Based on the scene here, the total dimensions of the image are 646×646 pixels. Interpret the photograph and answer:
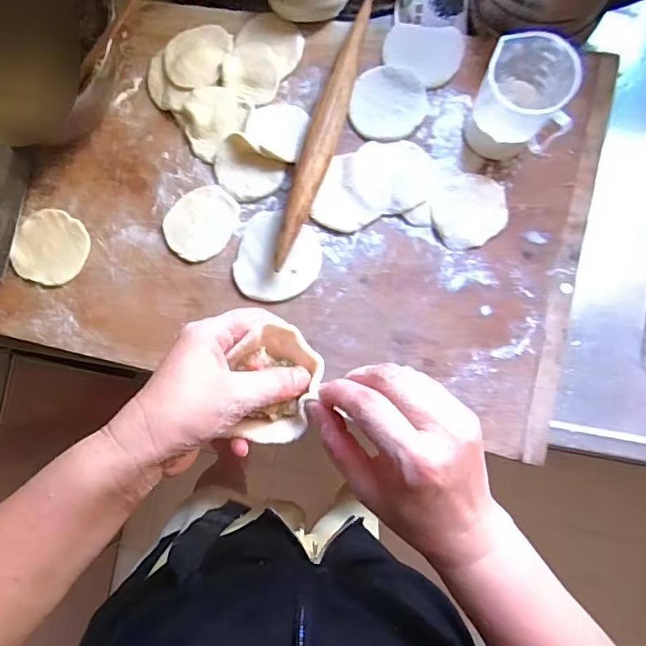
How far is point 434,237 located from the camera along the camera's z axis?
54.3 centimetres

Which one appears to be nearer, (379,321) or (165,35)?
(379,321)

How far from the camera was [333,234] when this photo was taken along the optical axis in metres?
0.547

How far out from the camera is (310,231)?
547 millimetres

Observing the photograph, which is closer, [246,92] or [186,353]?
[186,353]

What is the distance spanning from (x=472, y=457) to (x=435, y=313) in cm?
27.9

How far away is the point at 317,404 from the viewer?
0.973ft

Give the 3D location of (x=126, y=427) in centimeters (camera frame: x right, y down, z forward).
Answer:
(-10.7, 5.7, 25.1)

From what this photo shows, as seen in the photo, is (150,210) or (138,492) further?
(150,210)

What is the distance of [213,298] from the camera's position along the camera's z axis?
0.533 m

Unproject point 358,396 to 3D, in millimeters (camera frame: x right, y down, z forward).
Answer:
(18, 41, 272)

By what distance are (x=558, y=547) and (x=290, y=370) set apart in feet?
6.618

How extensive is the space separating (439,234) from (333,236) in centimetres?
10.9

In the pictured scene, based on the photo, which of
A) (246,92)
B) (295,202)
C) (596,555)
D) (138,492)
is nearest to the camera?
(138,492)

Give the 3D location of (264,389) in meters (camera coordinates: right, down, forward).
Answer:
(-0.035, 0.039, 0.281)

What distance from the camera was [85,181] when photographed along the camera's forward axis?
1.857ft

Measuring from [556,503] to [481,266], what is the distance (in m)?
1.692

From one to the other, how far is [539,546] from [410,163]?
6.257ft

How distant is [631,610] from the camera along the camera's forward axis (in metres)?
1.696

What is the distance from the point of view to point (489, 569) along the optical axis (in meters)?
0.283

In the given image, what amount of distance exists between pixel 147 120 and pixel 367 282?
32.2cm

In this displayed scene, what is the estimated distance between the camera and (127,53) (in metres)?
0.589

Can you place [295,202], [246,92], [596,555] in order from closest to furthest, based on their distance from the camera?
[295,202]
[246,92]
[596,555]
